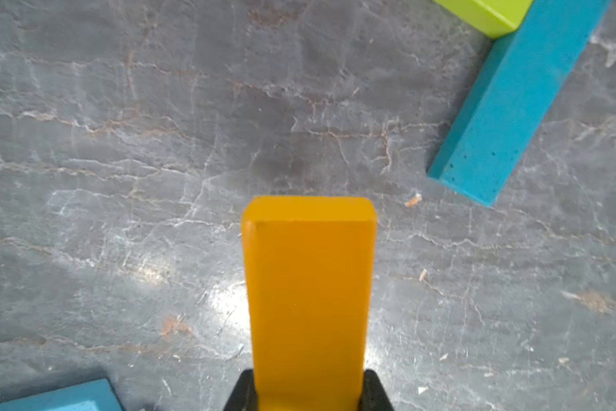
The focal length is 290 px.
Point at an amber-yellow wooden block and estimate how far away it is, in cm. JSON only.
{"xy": [309, 239], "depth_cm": 6.3}
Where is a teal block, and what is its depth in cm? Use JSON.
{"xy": [532, 59], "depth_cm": 12.0}
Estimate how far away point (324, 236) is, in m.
0.063
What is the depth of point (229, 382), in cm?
17.0
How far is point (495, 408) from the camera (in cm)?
18.8
